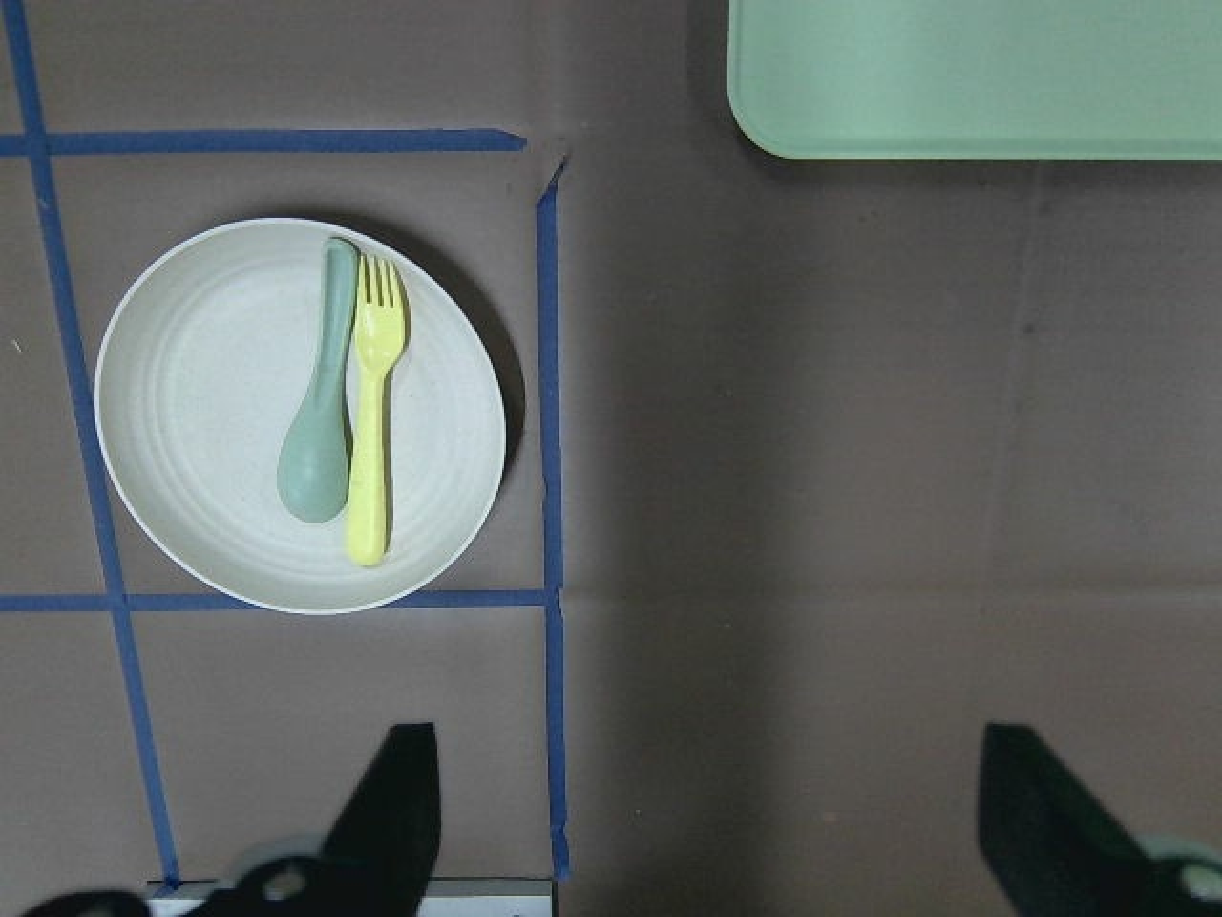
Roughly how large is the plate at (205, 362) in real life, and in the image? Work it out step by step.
Physical size ≈ 20.4 cm
Edges: (151, 267), (448, 565)
Size in pixels = √((448 - 151)² + (565 - 267)²) = 421 px
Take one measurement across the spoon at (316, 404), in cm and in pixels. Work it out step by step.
Physical size ≈ 14.8 cm
Edges: (309, 522), (327, 242)
Size in pixels = √((327 - 309)² + (522 - 242)²) = 281 px
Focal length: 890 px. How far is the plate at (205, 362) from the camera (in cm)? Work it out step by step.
Depth = focal length × physical size / size in pixels = 890 × 20.4 / 421 = 43.1 cm
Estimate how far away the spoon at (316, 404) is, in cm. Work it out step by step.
Depth = focal length × physical size / size in pixels = 890 × 14.8 / 281 = 46.9 cm
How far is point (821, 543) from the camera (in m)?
0.493
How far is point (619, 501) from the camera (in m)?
0.486
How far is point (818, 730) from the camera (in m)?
0.529
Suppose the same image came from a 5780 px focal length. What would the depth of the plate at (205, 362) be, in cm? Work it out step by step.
Depth = focal length × physical size / size in pixels = 5780 × 20.4 / 421 = 280.1 cm
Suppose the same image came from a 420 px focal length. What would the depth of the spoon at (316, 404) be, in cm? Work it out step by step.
Depth = focal length × physical size / size in pixels = 420 × 14.8 / 281 = 22.1 cm
